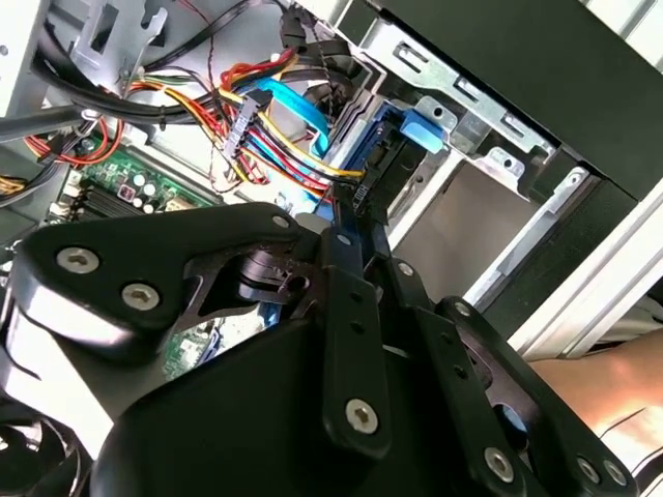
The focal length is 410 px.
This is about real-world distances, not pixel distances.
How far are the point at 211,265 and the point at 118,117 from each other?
7.71 inches

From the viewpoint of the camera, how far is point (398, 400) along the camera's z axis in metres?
0.079

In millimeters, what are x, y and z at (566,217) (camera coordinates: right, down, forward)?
(94, -11, 162)

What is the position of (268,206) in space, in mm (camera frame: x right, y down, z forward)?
(-17, -11, 116)

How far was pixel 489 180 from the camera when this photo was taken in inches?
9.91

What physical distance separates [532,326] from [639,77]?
11.96 inches

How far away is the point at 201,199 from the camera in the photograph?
324 millimetres

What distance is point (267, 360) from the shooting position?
0.075m

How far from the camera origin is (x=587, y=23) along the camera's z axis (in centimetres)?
13.4

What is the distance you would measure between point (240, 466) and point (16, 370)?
50 millimetres

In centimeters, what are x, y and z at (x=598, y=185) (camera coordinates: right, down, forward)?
(10.3, -2.3, 15.6)

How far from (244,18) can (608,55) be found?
9.04 inches

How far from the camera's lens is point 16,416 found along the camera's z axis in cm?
33.0

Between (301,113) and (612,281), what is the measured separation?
344 millimetres

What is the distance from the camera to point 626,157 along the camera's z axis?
15.2cm

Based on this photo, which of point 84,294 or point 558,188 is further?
point 558,188

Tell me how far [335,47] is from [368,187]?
115 millimetres

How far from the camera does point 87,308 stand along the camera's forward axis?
63mm

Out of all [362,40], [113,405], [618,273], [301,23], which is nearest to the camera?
[113,405]

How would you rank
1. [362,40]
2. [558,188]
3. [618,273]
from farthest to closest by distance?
[618,273] > [558,188] > [362,40]

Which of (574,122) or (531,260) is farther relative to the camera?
(531,260)

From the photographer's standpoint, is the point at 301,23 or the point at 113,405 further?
the point at 301,23

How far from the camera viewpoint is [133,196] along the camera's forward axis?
0.312 meters
